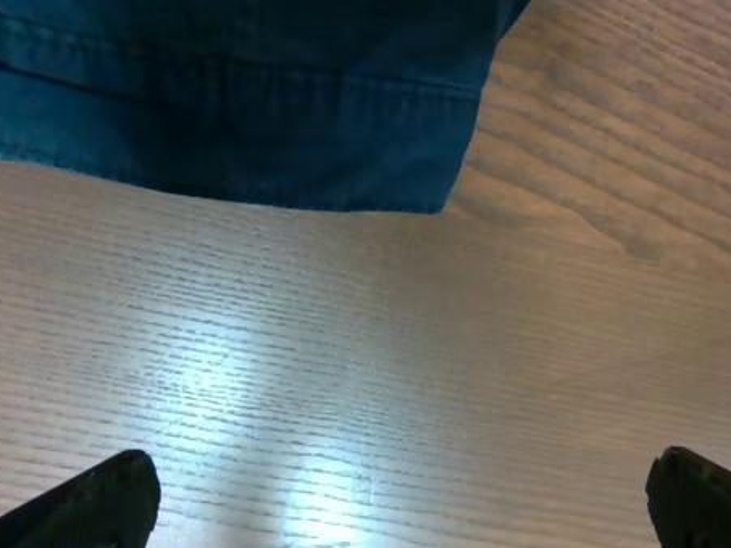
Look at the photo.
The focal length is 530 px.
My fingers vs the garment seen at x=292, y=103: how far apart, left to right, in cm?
left: 3.0
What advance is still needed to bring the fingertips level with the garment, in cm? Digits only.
8.1
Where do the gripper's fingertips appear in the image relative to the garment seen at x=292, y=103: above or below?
below
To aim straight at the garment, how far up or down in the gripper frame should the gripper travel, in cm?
up: 5.5
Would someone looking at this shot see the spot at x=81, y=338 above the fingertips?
yes
